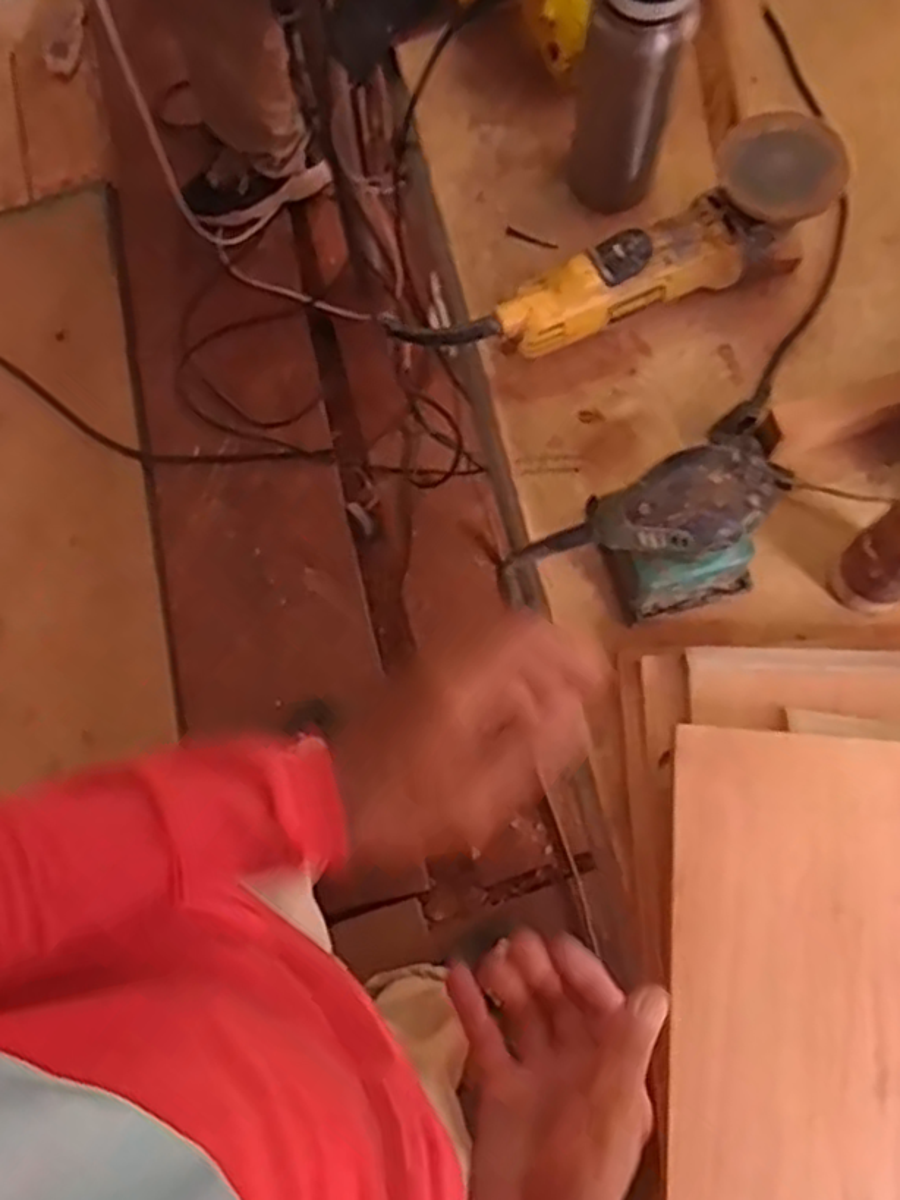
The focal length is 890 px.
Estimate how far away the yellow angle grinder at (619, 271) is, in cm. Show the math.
Edges: (419, 344), (816, 118)
True size ~ 36.7 cm
Size in the image = sqrt((816 - 419)**2 + (344 - 118)**2) = 457 px
Depth = focal length * true size / size in the image = 890 * 36.7 / 457 = 71.5 cm
